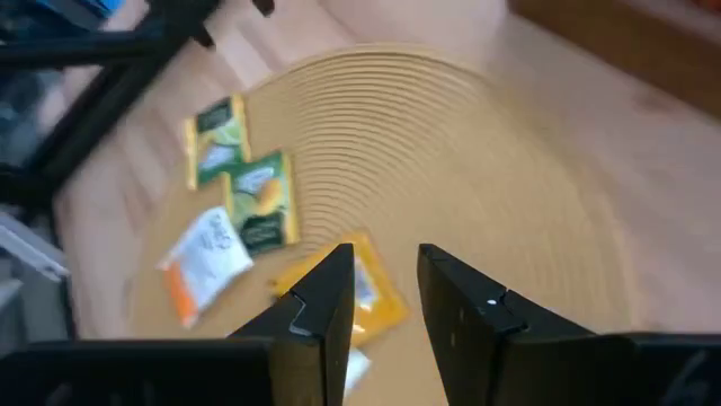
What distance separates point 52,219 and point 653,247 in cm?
55.9

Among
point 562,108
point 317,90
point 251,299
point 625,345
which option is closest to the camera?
point 625,345

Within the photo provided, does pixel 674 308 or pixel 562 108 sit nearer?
pixel 674 308

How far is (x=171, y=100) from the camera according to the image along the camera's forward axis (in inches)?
15.08

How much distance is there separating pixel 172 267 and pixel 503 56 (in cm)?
29.4

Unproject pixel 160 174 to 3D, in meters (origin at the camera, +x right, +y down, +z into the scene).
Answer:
(-0.192, -0.028, 0.355)

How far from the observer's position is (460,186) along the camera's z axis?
0.219m

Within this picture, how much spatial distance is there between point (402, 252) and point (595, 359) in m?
0.183

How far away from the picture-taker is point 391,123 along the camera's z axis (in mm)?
253

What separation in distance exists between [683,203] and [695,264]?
0.028 m

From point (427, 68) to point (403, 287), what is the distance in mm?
147

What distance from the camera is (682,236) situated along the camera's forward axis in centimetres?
16.8

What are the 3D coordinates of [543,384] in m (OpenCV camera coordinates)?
(0.026, 0.025, 0.051)

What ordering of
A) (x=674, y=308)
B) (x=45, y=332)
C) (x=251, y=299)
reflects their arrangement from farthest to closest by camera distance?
(x=45, y=332) > (x=251, y=299) > (x=674, y=308)

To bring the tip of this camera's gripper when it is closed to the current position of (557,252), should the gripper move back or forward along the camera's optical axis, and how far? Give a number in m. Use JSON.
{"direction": "forward", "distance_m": 0.078}

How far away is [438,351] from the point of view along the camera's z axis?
0.091 meters

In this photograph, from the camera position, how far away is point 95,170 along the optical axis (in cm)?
41.5

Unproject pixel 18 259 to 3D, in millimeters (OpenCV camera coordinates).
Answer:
(-366, 61, 393)

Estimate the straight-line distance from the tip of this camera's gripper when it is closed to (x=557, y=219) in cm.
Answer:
12.5

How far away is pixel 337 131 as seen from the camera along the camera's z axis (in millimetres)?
271

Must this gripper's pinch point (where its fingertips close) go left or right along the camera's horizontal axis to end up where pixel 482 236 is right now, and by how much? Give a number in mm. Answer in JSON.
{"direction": "right", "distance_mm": 59}

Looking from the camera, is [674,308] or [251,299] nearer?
[674,308]

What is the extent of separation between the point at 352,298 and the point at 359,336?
0.142 m

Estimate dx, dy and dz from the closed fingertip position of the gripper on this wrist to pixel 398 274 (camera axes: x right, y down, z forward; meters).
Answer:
(0.013, 0.024, 0.112)

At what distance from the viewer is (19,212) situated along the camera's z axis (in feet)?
1.365

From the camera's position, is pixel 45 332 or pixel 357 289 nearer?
pixel 357 289

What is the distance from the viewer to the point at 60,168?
0.425 meters
